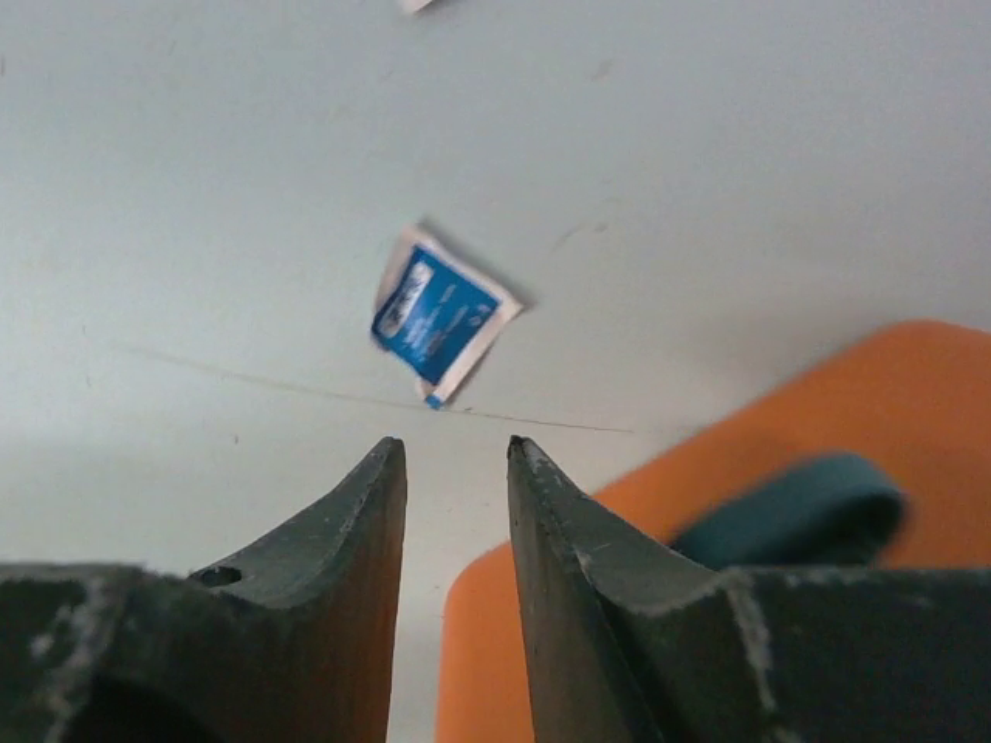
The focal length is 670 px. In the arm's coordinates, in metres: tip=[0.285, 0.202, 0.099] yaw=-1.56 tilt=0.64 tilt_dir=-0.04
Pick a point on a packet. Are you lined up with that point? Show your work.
Packet: at (445, 308)
Where the gripper would land if lowered vertically: (447, 363)
Error right in the picture ~ -0.001 m
Error up in the picture ~ 0.019 m
Picture right, in the arm's axes = (cos(yaw), sin(yaw)) = (cos(-1.56), sin(-1.56)) = (0.011, -1.000)
Picture up, in the arm's axes = (-sin(yaw), cos(yaw)) = (1.000, 0.011)
Move = error right * picture right + error up * picture up = -0.001 * (0.011, -1.000) + 0.019 * (1.000, 0.011) = (0.019, 0.001) m
Goal = tip + move = (0.285, 0.202) + (0.019, 0.001) = (0.304, 0.203) m
Length of the move = sqrt(0.019**2 + 0.001**2) = 0.019 m
Lined up (within 0.02 m)? 0.019 < 0.02, so yes
